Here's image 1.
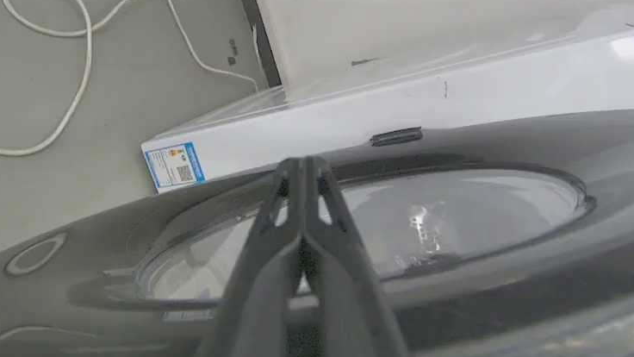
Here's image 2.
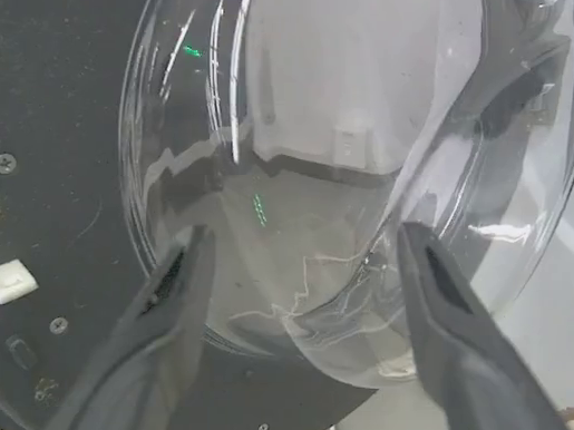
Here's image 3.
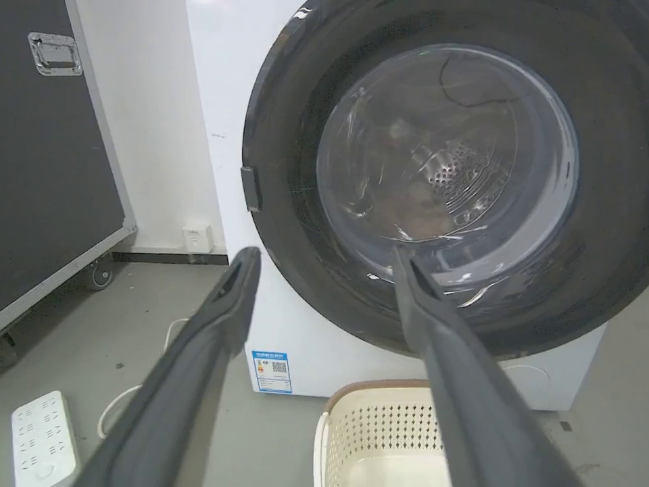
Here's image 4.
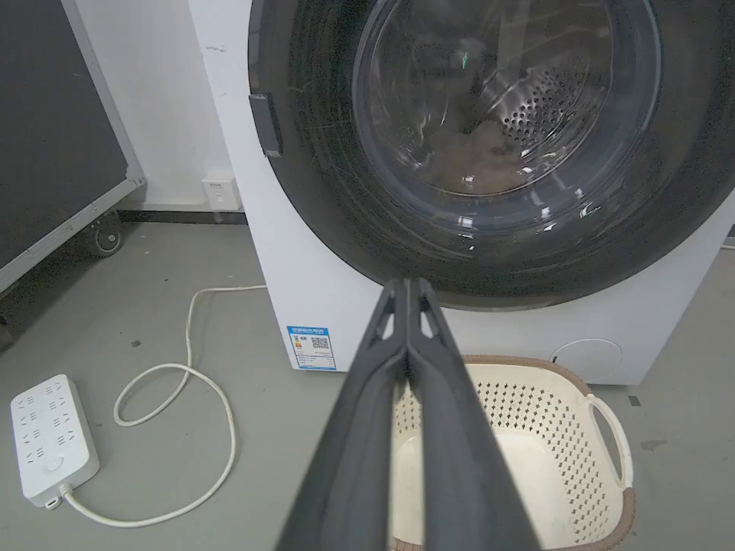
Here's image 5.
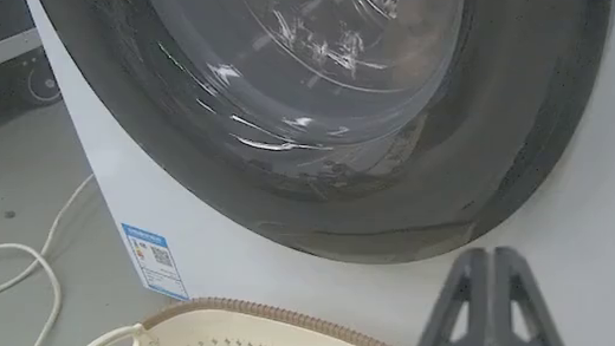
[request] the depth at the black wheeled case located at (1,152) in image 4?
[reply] 77.3 cm
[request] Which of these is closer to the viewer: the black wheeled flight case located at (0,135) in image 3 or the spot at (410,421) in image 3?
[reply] The spot at (410,421) in image 3
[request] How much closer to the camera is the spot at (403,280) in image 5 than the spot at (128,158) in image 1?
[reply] 16.9 cm
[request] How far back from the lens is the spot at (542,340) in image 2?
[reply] 59.2 cm
